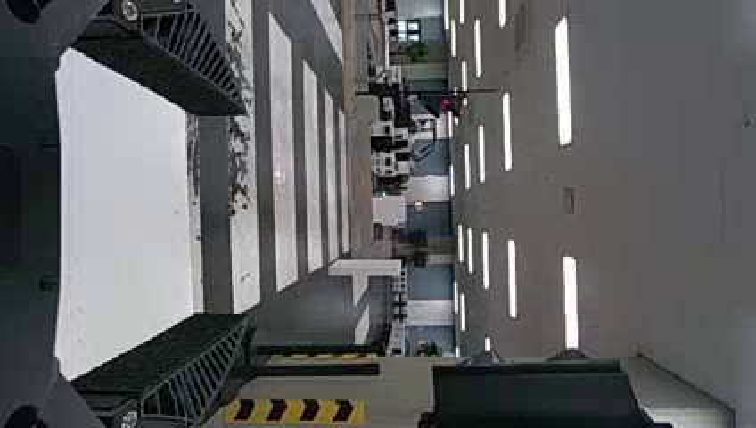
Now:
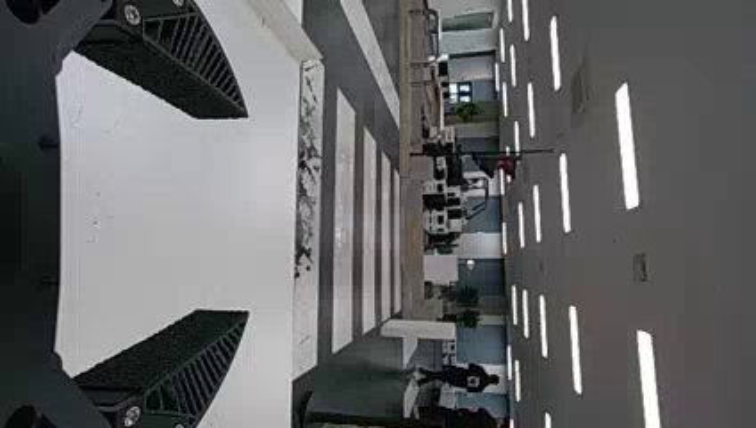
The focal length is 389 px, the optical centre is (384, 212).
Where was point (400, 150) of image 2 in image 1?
[343, 88]
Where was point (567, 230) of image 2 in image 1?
[508, 169]
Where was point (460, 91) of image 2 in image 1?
[409, 29]
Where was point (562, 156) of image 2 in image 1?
[505, 95]
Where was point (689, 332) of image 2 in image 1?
[605, 255]
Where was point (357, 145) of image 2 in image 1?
[295, 80]
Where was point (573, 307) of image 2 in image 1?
[511, 241]
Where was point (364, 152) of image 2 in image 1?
[304, 88]
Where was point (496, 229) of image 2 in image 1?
[444, 171]
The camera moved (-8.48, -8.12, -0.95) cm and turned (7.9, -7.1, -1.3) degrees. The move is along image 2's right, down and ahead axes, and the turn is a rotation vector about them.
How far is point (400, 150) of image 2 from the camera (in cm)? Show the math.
Same point in image 1: (343, 88)
Lens distortion: small
Corrected for the turn = (343, 88) rotated by (-7.9, 7.1, 1.3) degrees = (394, 145)
Disparity in x = 394 − 400 = -6 px, too small to triangulate
Depth ≈ 665.9 cm
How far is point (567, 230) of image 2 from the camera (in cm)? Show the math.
Same point in image 1: (508, 169)
Lens distortion: small
Corrected for the turn = (508, 169) rotated by (-7.9, 7.1, 1.3) degrees = (563, 226)
Disparity in x = 563 − 567 = -4 px, too small to triangulate
Depth ≈ 614.0 cm
